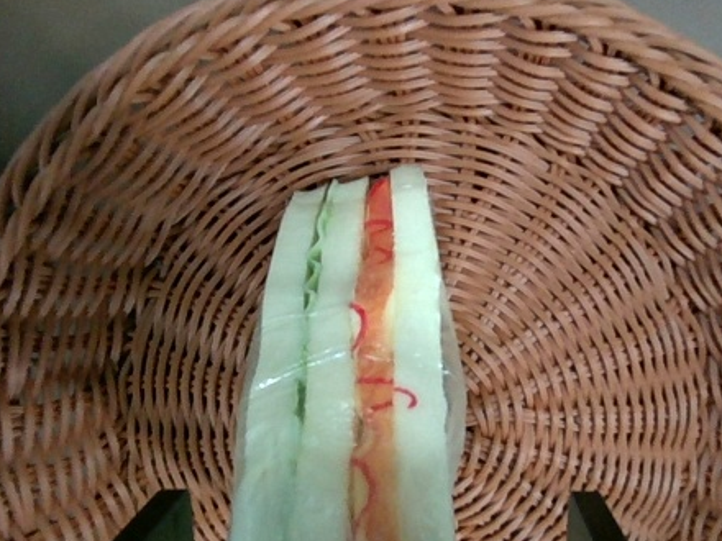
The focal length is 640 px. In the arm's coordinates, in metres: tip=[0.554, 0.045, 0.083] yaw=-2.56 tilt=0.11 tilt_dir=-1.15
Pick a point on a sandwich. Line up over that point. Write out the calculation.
Sandwich: pixel (348, 451)
Spot straight below the gripper: (385, 500)
Offset right in the image ≈ -0.007 m
Offset up in the image ≈ 0.018 m
Image right, in the arm's axes = (cos(yaw), sin(yaw)) = (cos(-2.56), sin(-2.56)) = (-0.836, -0.549)
Image up, in the arm's axes = (-sin(yaw), cos(yaw)) = (0.549, -0.836)
Move = offset right × image right + offset up × image up = -0.007 × (-0.836, -0.549) + 0.018 × (0.549, -0.836) = (0.016, -0.011) m
Target = tip + move = (0.554, 0.045) + (0.016, -0.011) = (0.570, 0.034) m
Length of the move = √(0.016² + (-0.011)²) = 0.019 m
Lined up to begin with (within 0.02 m)? 0.019 < 0.02, so yes
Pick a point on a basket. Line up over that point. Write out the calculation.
Basket: pixel (691, 223)
Spot straight below the gripper: (385, 500)
Offset right in the image ≈ 0.102 m
Offset up in the image ≈ 0.073 m
Image right, in the arm's axes = (cos(yaw), sin(yaw)) = (cos(-2.56), sin(-2.56)) = (-0.836, -0.549)
Image up, in the arm's axes = (-sin(yaw), cos(yaw)) = (0.549, -0.836)
Move = offset right × image right + offset up × image up = 0.102 × (-0.836, -0.549) + 0.073 × (0.549, -0.836) = (-0.045, -0.117) m
Target = tip + move = (0.554, 0.045) + (-0.045, -0.117) = (0.509, -0.072) m
Length of the move = √((-0.045)² + (-0.117)²) = 0.125 m
Lined up to begin with (within 0.02 m)? 0.125 ≥ 0.02, so no
